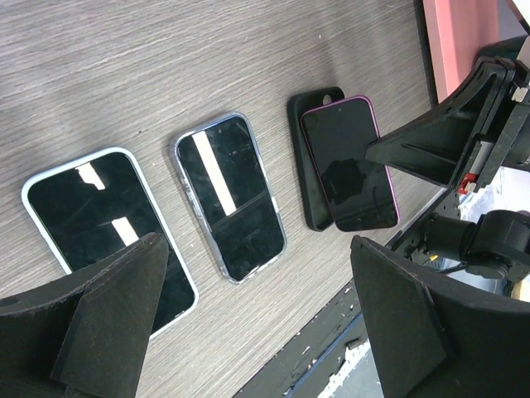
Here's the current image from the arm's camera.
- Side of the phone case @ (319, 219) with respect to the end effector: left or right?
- Right, as far as I can tell.
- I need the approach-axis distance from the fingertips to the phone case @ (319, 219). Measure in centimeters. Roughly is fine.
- 14 centimeters from the fingertips.
